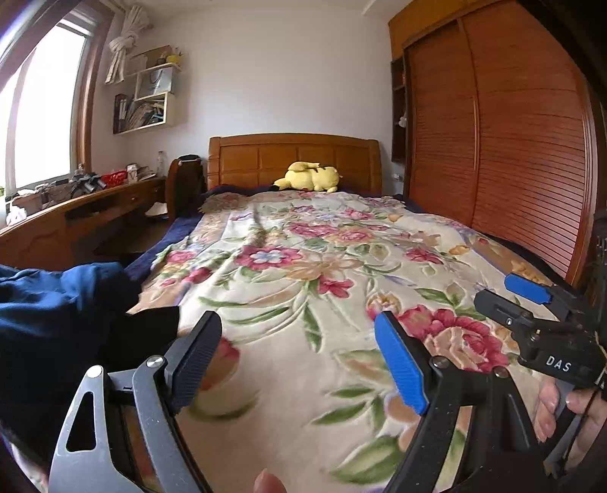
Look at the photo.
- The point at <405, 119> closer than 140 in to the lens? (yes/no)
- yes
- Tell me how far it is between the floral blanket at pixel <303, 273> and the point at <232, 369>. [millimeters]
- roughly 344 mm
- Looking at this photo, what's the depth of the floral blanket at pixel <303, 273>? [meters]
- roughly 0.613 m
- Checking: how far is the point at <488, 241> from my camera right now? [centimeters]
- roughly 70.9 cm
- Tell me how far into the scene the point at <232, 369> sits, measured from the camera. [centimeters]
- roughly 31.3 cm
